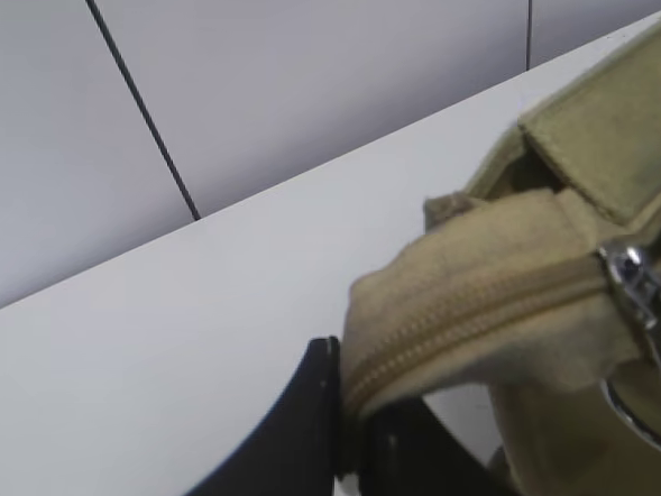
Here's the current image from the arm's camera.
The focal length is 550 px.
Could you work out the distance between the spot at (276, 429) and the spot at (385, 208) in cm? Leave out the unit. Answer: 34.3
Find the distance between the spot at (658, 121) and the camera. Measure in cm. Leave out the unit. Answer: 14.3
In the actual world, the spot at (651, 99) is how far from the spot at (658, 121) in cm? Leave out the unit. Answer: 0.8
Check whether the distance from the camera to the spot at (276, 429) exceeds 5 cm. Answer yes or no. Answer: Yes.
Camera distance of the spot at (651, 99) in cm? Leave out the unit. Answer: 14.6
